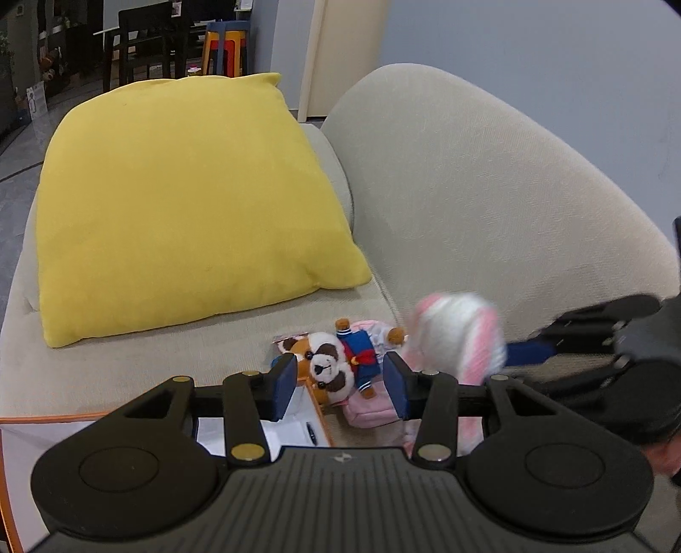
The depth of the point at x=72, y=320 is 24.7 centimetres.
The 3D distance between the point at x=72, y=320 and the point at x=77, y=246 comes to 7.9 centimetres.
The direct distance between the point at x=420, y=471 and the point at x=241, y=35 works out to 251.5 centimetres.
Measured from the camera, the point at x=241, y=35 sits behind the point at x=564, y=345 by 145.8 centimetres.
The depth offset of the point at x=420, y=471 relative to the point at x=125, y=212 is -20.2 centimetres.
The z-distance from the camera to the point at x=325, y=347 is 28.3 centimetres.
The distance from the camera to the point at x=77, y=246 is 24.1 centimetres.
